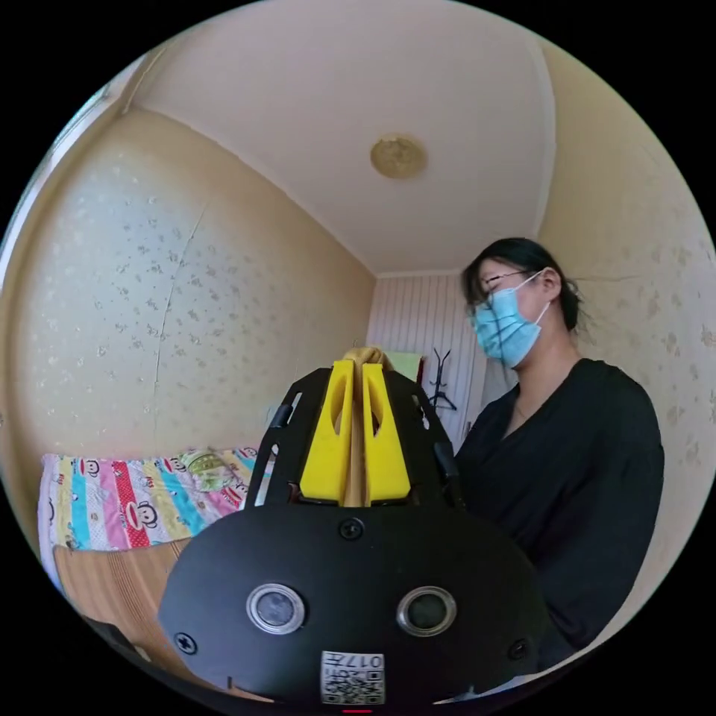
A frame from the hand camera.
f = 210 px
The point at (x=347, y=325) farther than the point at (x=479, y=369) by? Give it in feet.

Around 2.0 feet deeper.

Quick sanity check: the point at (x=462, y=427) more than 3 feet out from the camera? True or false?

True

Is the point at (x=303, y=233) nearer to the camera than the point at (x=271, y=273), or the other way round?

That's the point at (x=271, y=273).

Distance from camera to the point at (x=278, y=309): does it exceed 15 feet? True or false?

False

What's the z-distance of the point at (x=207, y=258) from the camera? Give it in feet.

Depth: 4.1 feet.

